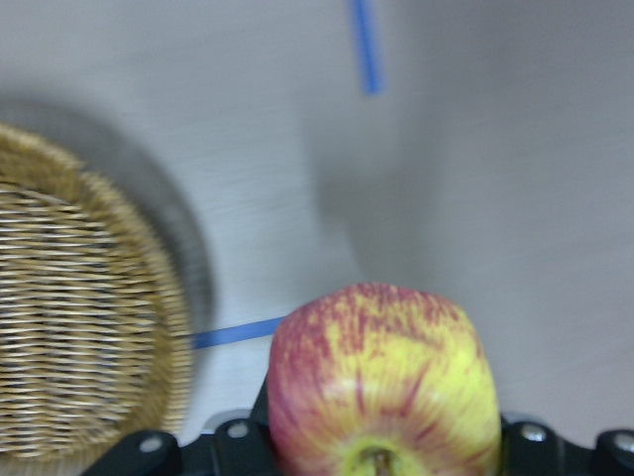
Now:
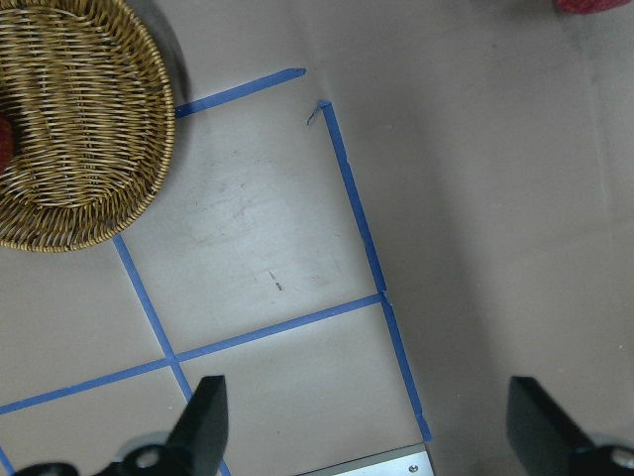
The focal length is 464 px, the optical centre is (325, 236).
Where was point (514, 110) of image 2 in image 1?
out of view
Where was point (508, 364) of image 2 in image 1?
out of view
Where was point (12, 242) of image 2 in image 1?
out of view
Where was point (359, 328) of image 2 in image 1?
out of view
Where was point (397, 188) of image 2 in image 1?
hidden
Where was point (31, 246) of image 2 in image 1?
out of view
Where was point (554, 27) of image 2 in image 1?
out of view
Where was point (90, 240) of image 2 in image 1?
out of view
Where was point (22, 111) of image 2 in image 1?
out of view
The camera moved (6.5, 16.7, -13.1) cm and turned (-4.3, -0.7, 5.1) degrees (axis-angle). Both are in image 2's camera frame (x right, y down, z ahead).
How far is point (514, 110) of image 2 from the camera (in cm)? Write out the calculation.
Same point in image 1: out of view, so can't triangulate
Estimated depth ≈ 43.7 cm
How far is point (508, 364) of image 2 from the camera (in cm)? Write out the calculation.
Same point in image 1: out of view, so can't triangulate
Estimated depth ≈ 52.0 cm
